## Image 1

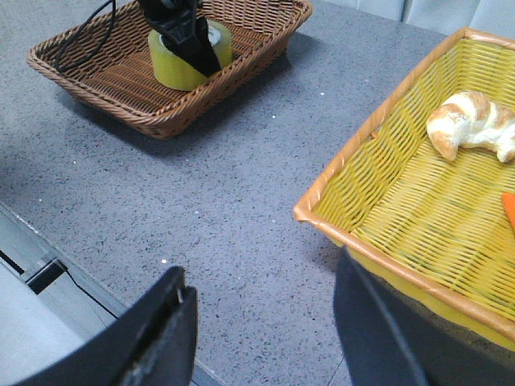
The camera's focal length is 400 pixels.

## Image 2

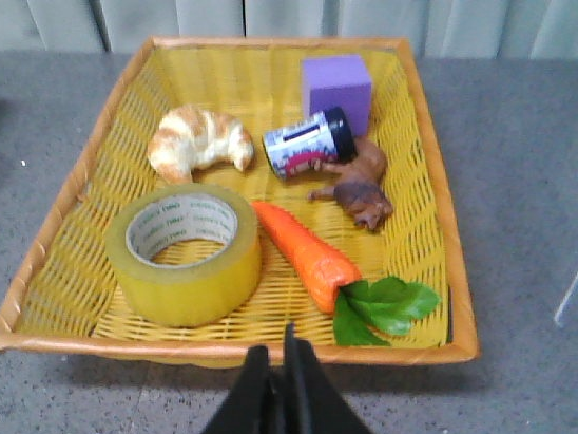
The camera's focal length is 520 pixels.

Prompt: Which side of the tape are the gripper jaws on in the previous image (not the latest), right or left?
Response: Right

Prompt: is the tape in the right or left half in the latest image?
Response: Left

